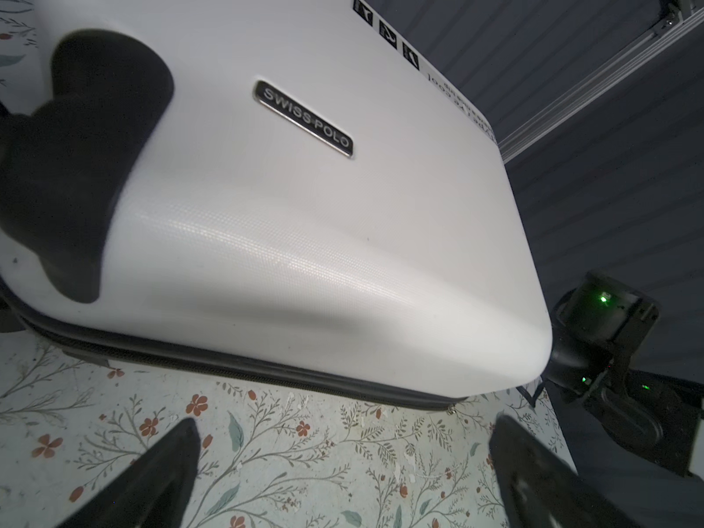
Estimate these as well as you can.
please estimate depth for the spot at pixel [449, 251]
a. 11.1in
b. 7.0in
b.

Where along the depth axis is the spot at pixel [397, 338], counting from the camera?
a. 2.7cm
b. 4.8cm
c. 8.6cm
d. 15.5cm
d.

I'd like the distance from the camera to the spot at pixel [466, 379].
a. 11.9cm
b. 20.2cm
b.

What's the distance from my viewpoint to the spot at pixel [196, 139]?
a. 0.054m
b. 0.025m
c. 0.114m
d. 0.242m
c.

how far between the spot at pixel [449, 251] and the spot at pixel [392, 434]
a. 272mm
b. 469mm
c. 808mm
a.

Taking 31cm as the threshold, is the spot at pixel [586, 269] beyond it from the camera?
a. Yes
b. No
a.

